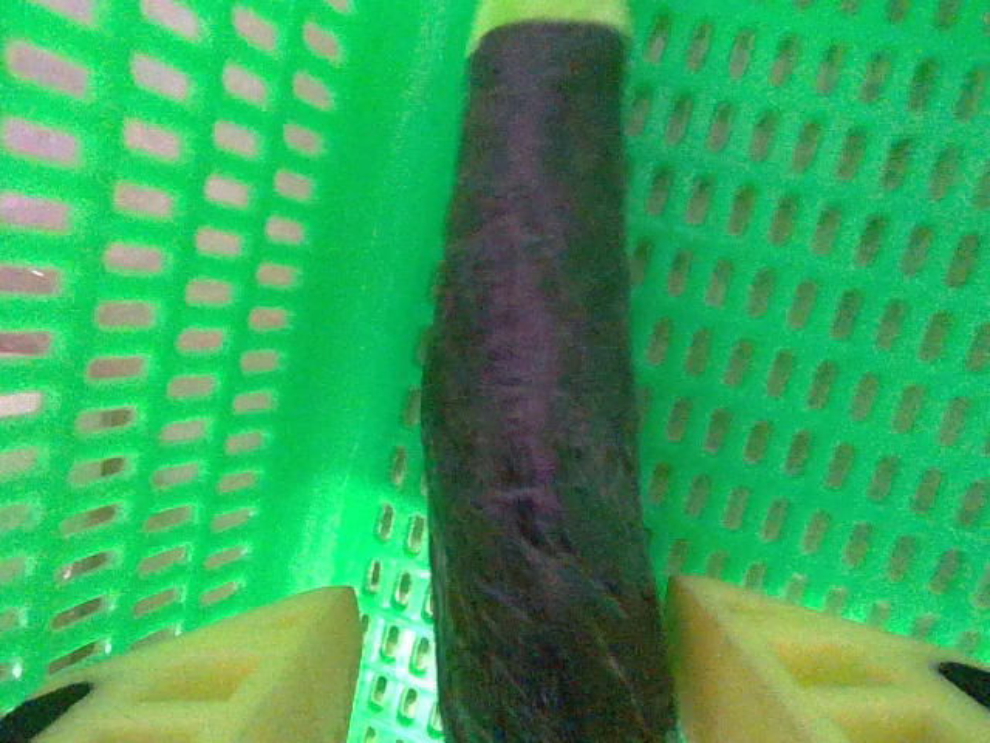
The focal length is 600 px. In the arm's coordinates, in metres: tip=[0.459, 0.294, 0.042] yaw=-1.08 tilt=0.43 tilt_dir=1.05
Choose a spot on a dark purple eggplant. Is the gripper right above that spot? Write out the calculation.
Dark purple eggplant: at (534, 403)
Going straight down, the gripper lands at: (510, 608)
Gap right in the picture ≈ 0.007 m
Gap up in the picture ≈ 0.034 m
Picture right, in the arm's axes = (cos(yaw), sin(yaw)) = (cos(-1.08), sin(-1.08)) = (0.471, -0.882)
Picture up, in the arm's axes = (-sin(yaw), cos(yaw)) = (0.882, 0.471)
Move = gap right × picture right + gap up × picture up = 0.007 × (0.471, -0.882) + 0.034 × (0.882, 0.471) = (0.033, 0.010) m
Goal = tip + move = (0.459, 0.294) + (0.033, 0.010) = (0.492, 0.304) m
Distance to move = √(0.033² + 0.010²) = 0.034 m
Lined up (within 0.02 m)? 0.034 ≥ 0.02, so no
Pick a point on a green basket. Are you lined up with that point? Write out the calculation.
Green basket: at (805, 279)
Going straight down, the gripper lands at: (510, 608)
Gap right in the picture ≈ 0.045 m
Gap up in the picture ≈ 0.050 m
Picture right, in the arm's axes = (cos(yaw), sin(yaw)) = (cos(-1.08), sin(-1.08)) = (0.471, -0.882)
Picture up, in the arm's axes = (-sin(yaw), cos(yaw)) = (0.882, 0.471)
Move = gap right × picture right + gap up × picture up = 0.045 × (0.471, -0.882) + 0.050 × (0.882, 0.471) = (0.065, -0.016) m
Goal = tip + move = (0.459, 0.294) + (0.065, -0.016) = (0.524, 0.278) m
Distance to move = √(0.065² + (-0.016)²) = 0.067 m
Lined up (within 0.02 m)? 0.067 ≥ 0.02, so no
